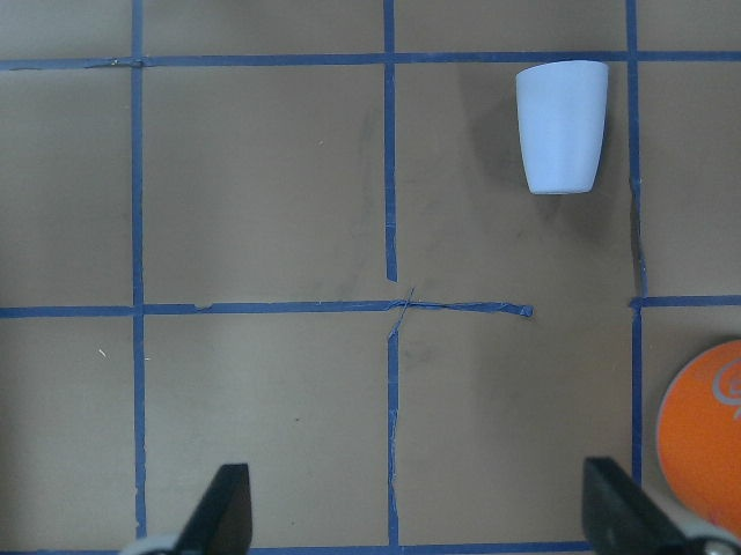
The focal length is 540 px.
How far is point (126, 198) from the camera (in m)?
0.513
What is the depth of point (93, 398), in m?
0.517
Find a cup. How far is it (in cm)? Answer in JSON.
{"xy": [562, 95], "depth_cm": 44.8}
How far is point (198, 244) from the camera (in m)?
0.515
